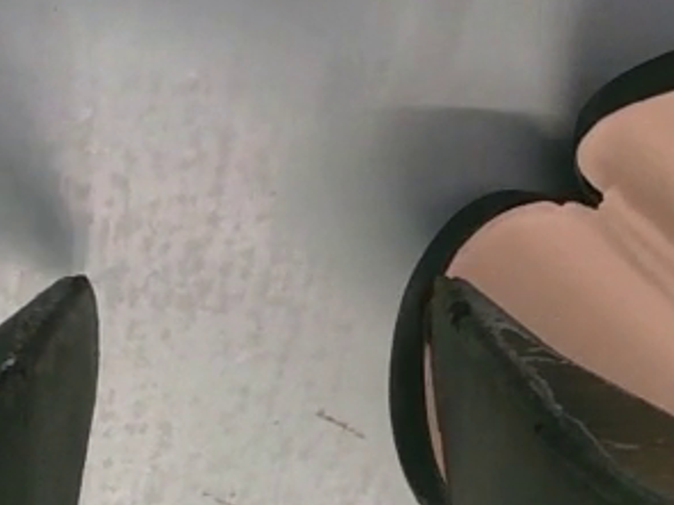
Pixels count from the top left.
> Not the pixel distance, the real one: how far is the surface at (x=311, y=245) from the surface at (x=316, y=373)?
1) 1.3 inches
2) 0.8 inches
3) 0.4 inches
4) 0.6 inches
1)
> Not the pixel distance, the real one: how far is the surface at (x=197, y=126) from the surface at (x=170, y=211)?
0.6 inches.
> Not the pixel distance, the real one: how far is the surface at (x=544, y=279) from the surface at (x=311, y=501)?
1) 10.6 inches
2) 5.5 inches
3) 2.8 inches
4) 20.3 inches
3)
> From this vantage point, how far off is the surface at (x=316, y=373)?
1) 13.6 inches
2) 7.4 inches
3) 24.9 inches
2)
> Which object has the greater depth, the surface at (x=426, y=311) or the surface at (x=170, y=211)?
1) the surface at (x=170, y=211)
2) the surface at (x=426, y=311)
2)
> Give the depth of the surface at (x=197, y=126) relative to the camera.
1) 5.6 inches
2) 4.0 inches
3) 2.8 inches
1)
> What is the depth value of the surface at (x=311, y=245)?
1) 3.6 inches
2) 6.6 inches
2)
